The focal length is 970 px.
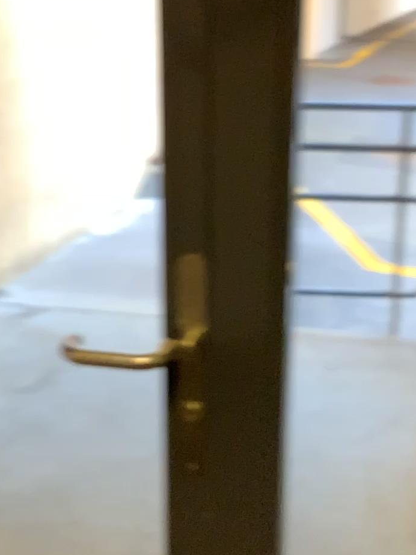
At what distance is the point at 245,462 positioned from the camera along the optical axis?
47.1 inches

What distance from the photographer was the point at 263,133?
103 cm

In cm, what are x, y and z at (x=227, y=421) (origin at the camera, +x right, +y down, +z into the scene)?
(2, 17, 117)

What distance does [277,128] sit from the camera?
1.03 m

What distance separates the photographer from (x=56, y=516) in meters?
2.61

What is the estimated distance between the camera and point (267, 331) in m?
1.14

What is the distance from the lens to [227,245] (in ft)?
3.57

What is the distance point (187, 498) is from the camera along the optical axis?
3.97 ft

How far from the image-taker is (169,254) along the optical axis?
3.64ft

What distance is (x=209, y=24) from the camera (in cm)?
100
